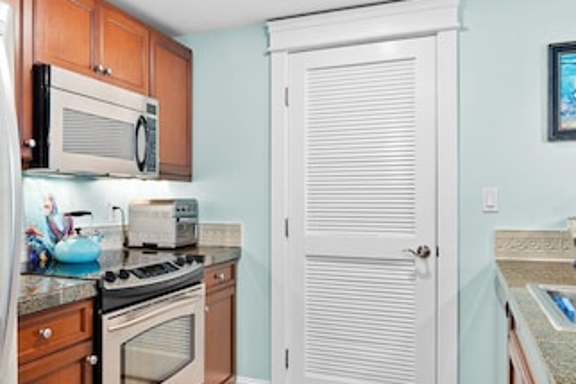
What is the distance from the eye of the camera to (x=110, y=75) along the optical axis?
2.38 meters

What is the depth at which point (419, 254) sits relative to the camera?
103 inches

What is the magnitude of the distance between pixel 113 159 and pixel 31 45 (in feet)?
1.98

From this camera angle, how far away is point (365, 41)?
8.99 ft

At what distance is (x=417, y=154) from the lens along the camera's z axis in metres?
2.64

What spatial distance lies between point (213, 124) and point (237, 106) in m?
0.18

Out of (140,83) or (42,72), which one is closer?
(42,72)

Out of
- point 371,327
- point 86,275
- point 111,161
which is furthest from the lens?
point 371,327

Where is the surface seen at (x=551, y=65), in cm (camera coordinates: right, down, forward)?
(124, -60, 247)

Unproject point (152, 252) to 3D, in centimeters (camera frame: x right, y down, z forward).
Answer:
(-74, 33, 271)

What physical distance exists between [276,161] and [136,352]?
1.33 meters

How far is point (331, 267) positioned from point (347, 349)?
0.45m

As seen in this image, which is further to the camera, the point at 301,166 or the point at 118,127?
the point at 301,166

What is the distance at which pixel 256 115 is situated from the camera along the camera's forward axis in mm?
2960

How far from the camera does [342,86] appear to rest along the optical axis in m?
2.79

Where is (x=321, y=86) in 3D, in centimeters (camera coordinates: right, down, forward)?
(18, -59, 283)

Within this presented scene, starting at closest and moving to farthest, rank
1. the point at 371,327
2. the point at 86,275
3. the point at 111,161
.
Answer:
the point at 86,275, the point at 111,161, the point at 371,327

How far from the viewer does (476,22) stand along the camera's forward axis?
2583 mm

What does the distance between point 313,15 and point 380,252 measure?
1.34 m

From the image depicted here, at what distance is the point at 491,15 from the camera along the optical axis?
2567mm

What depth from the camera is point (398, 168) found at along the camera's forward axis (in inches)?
106

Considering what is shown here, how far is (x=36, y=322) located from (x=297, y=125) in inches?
69.5
